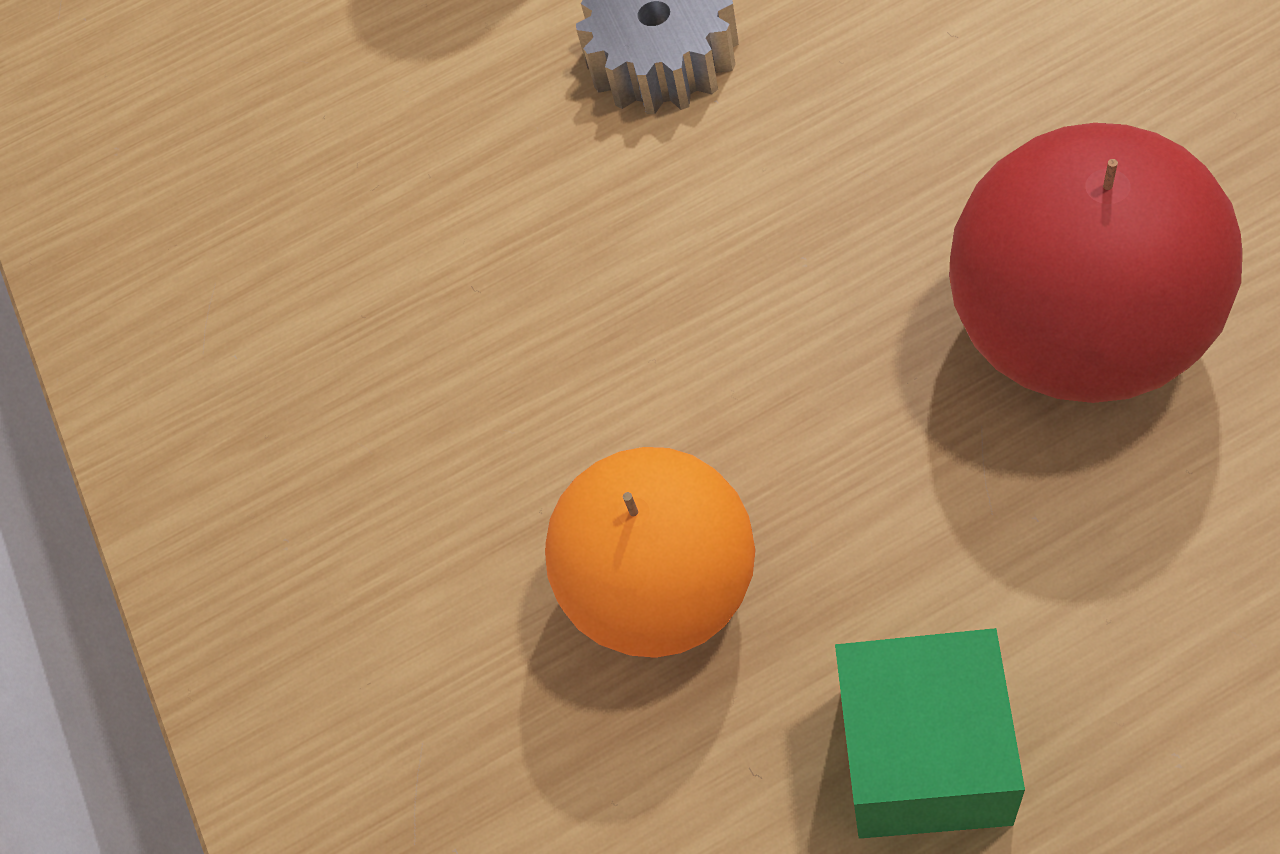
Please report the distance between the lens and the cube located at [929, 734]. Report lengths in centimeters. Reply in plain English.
In camera coordinates, the cube located at [929, 734] has a depth of 35.2 cm.
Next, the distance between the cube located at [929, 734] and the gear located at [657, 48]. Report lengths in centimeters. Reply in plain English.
Straight-line distance, the cube located at [929, 734] to the gear located at [657, 48]: 26.6 cm.
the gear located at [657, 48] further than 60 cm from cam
nope
